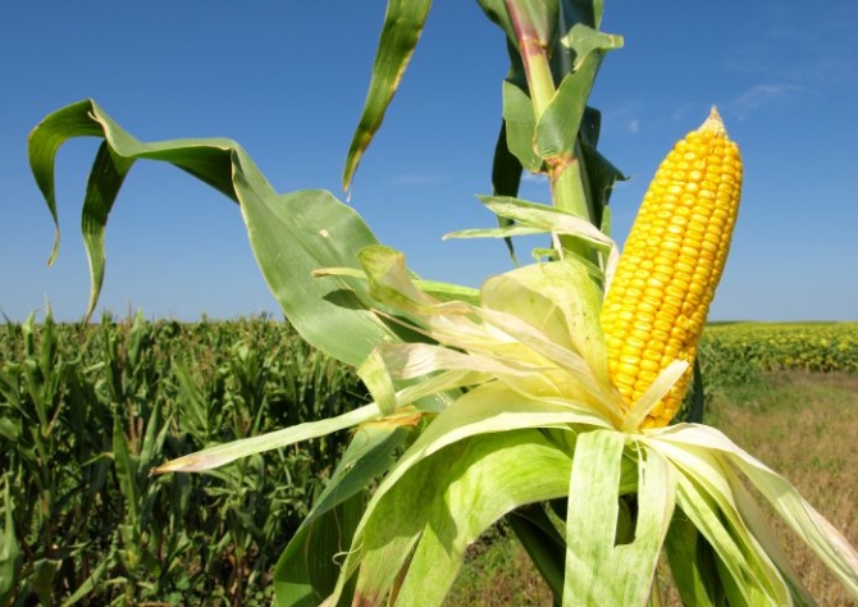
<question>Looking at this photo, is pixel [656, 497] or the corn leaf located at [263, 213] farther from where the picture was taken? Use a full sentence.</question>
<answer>Ranking pixel [656, 497] and the corn leaf located at [263, 213] by depth, the farther comes out as the corn leaf located at [263, 213].</answer>
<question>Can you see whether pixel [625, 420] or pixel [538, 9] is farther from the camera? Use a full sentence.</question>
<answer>Checking pixel [625, 420] against pixel [538, 9], the farther from the camera turns out to be pixel [538, 9].</answer>
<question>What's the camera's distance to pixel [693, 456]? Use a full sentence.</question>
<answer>Pixel [693, 456] lies at roughly 0.529 m from the camera.</answer>
